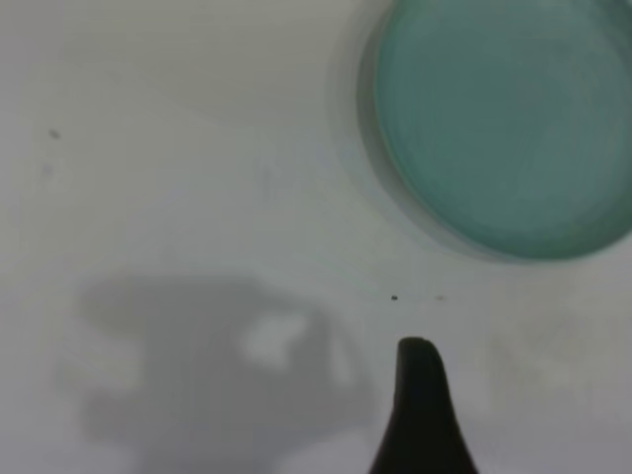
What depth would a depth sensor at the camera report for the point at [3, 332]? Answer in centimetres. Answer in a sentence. It's 31.7 cm away.
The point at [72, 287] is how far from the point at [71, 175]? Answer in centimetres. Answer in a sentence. I'd say 6.2 cm.
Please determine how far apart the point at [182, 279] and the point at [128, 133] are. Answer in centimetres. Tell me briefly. ~8.8 cm
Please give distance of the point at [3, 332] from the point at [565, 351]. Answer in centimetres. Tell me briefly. About 31.9 cm, straight-line.
